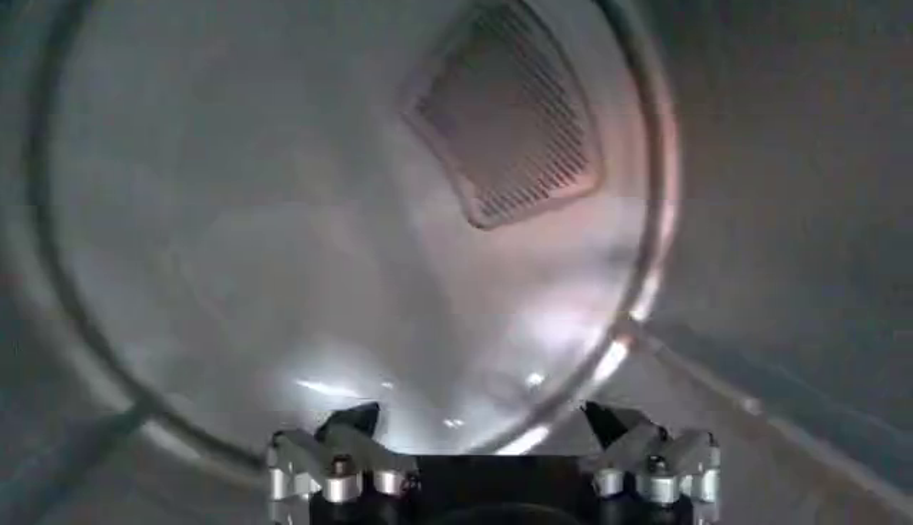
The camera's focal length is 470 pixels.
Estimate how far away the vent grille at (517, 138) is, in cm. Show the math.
True size ≈ 20.1 cm
Edge pixels: (454, 37), (559, 204)
Size in pixels = sqrt((559 - 454)^2 + (204 - 37)^2) = 197 px
Distance from the camera = focal length * true size / size in pixels = 470 * 20.1 / 197 = 48.0 cm
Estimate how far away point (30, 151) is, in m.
0.394
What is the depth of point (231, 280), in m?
0.499
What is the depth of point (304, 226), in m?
0.501
